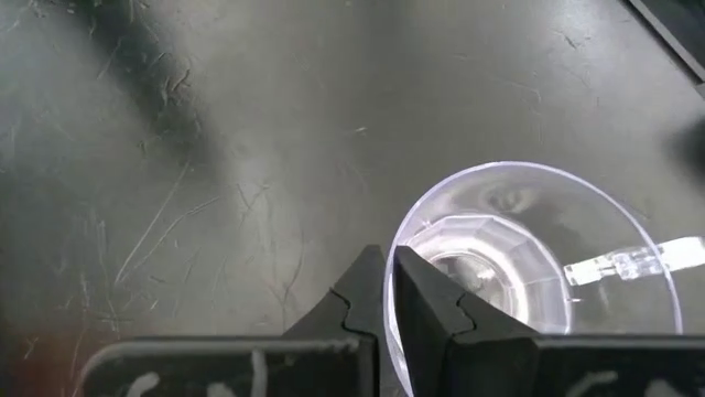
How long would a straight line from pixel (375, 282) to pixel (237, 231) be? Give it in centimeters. Pixel (375, 282) and pixel (237, 231) sit about 9.1 centimeters from each other.
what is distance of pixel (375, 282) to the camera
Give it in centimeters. From where the picture was taken, pixel (375, 282) is about 7.8 centimeters away.
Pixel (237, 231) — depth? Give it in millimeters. Pixel (237, 231) is at a depth of 150 millimeters.
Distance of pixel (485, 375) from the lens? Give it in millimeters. The estimated depth of pixel (485, 375) from the camera is 47 millimeters.
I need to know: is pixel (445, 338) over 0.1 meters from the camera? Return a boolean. False
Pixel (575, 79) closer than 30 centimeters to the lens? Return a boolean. True
